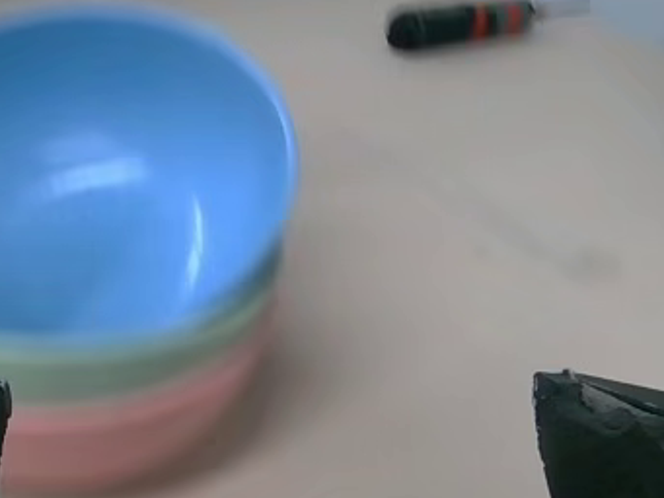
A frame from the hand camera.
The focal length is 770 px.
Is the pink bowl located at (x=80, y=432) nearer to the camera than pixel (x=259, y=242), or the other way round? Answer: The pink bowl located at (x=80, y=432)
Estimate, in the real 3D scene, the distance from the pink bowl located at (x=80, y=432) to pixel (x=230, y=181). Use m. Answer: 0.103 meters
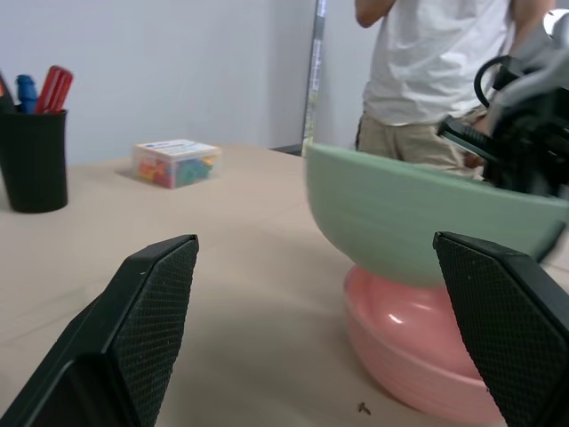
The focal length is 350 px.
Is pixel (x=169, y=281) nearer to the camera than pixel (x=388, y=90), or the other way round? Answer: Pixel (x=169, y=281)
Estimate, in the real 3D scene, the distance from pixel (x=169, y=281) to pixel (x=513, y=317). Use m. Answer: 0.071 meters
